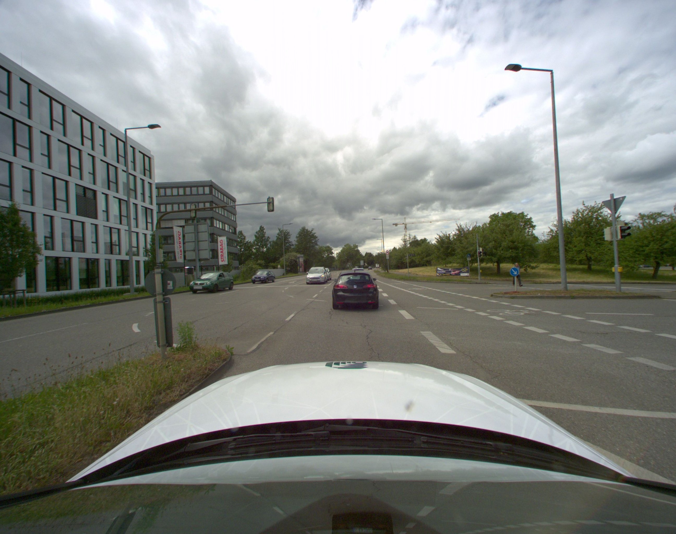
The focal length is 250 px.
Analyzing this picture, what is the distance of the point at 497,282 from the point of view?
2294 cm

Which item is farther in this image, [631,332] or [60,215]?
[60,215]

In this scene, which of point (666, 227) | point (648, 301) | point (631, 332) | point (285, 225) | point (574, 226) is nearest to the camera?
point (631, 332)

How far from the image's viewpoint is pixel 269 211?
16671 mm

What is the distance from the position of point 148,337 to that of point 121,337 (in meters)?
0.74

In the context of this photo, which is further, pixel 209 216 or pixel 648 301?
pixel 209 216

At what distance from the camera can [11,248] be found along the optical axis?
48.5ft

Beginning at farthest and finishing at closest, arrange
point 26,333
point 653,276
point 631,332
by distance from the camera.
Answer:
point 653,276 → point 26,333 → point 631,332

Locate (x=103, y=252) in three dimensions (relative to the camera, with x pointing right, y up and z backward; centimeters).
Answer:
(-2523, 134, -2668)

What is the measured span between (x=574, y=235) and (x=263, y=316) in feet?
123

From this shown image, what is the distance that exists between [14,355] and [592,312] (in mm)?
14400

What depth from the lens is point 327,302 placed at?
11534 mm

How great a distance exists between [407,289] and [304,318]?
10683 mm

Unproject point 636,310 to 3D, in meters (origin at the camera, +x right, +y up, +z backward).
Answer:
(8.95, -1.37, -7.70)

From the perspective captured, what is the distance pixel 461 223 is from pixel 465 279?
12.5 meters

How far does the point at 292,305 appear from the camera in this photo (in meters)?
10.7

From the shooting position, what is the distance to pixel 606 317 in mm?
6929

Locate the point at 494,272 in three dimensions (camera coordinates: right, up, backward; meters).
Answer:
(18.63, -0.89, -31.06)

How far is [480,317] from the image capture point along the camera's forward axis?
291 inches

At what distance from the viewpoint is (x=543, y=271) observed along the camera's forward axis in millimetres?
30215

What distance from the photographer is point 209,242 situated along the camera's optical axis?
22763 mm

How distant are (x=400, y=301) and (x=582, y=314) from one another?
6007 millimetres

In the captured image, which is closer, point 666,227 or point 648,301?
point 648,301
